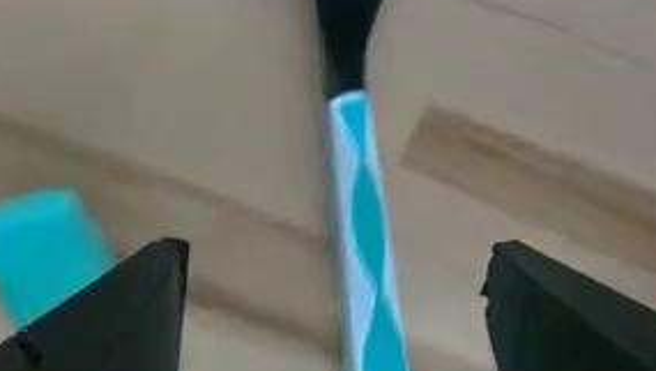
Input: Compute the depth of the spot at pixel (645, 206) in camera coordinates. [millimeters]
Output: That's 132 mm.
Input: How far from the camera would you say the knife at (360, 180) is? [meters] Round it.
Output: Around 0.13 m.
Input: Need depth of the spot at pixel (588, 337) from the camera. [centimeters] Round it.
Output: It's 8 cm away.
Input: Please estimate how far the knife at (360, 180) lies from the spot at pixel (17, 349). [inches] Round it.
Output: Just about 3 in.
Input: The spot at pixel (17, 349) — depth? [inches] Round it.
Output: Around 3 in.
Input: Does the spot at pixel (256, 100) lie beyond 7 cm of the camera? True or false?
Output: True.
